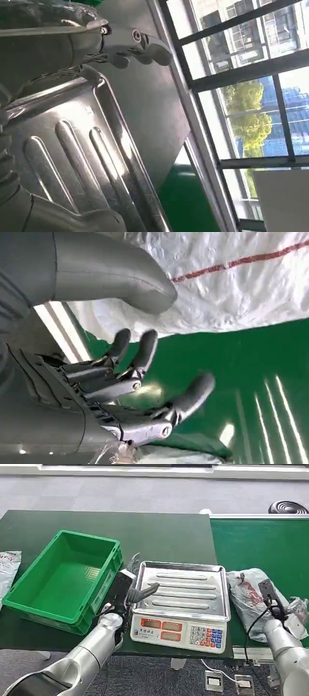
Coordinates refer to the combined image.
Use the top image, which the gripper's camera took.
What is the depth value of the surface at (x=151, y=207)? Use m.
0.311 metres

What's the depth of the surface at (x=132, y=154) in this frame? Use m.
0.299 metres

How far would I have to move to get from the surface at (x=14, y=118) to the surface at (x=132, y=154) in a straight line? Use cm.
16.3 centimetres

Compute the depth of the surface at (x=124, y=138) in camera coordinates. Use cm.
29.5 centimetres

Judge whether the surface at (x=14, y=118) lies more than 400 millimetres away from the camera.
no

